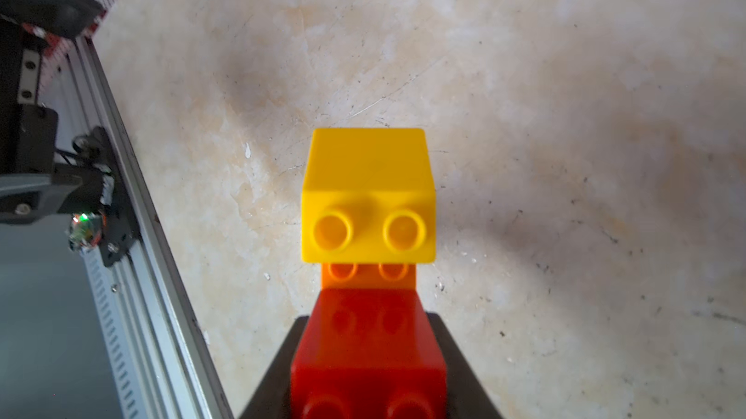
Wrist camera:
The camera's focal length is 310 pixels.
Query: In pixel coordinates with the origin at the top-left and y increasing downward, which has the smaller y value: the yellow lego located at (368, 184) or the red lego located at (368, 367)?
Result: The yellow lego.
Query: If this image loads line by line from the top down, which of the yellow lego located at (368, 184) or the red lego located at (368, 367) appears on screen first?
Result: The yellow lego.
